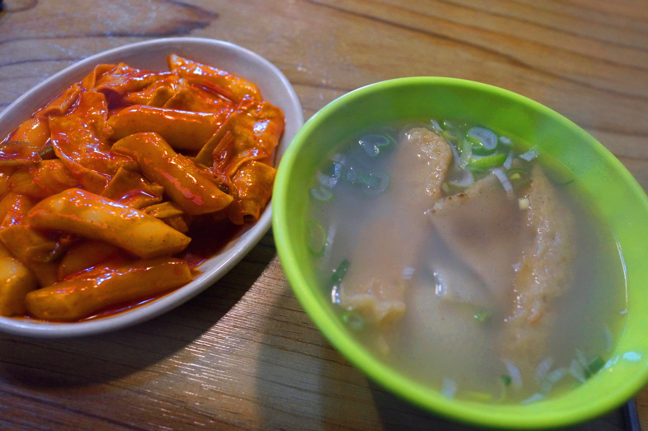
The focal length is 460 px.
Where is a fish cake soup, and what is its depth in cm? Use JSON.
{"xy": [466, 260], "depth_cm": 16.8}
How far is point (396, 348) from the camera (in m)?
0.14
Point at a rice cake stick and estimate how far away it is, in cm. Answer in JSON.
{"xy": [108, 223], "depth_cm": 17.4}
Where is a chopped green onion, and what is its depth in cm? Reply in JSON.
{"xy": [337, 280], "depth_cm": 15.6}
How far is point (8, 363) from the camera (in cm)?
16.9
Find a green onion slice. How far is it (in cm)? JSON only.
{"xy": [487, 161], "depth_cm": 18.5}
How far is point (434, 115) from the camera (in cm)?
19.0
